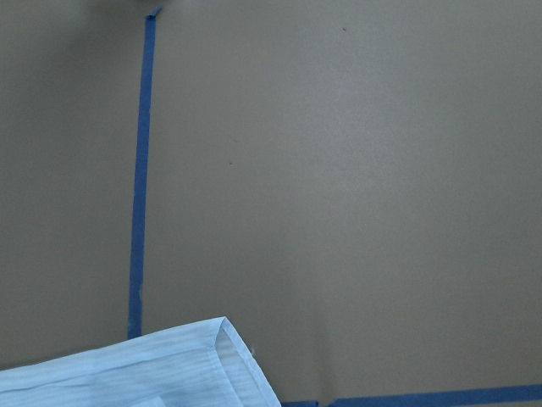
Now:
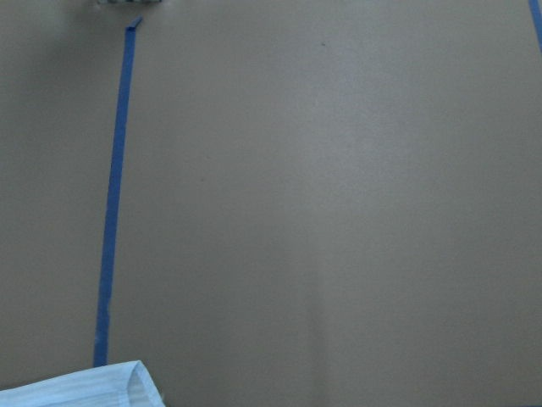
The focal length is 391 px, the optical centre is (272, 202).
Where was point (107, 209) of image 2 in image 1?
[135, 194]
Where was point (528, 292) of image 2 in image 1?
out of view
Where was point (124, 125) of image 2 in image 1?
[148, 111]
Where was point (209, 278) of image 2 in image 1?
[243, 260]
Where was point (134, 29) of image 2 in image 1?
[154, 17]
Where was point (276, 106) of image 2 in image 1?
[300, 89]
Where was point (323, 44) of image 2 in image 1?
[343, 29]
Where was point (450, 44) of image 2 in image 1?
[469, 27]
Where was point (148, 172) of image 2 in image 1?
[175, 157]
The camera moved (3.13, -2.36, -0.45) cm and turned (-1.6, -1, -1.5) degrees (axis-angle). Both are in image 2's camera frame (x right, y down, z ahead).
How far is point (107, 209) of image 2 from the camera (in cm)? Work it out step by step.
Same point in image 1: (135, 194)
Lens distortion: small
With the camera's turn undone = (135, 194) rotated by (1.6, 1, 1.5) degrees = (143, 180)
Shift in x = 143 - 107 = 36 px
Pixels from centre = 143 - 272 = -129 px
Depth = (focal length * move right - pixels from centre * move ahead) / shift = (391 * 3.13 - (-129) * (-0.45)) / 36 = (1223.83 - 58.05) / 36 = 1165.78 / 36 = 32.4 cm
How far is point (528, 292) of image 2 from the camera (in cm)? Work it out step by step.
Same point in image 1: out of view, so can't triangulate
Estimated depth ~ 30.6 cm
